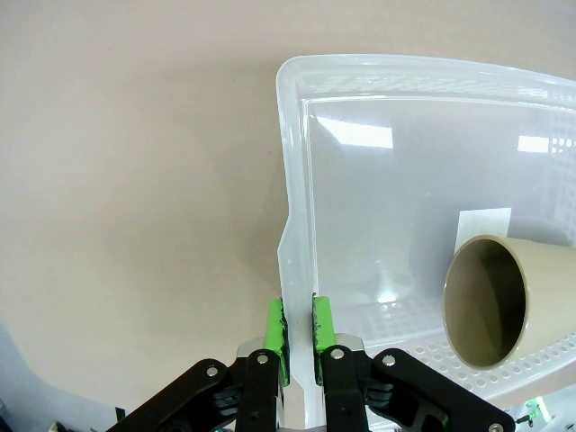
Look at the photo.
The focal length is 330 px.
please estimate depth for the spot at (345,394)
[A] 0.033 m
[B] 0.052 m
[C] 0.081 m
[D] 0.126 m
C
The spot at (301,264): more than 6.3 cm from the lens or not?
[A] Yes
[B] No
A
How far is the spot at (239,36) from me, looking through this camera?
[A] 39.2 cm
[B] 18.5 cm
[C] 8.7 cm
B
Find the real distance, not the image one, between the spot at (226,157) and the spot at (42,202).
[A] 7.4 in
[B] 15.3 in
A
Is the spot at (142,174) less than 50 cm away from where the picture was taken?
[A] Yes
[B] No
A
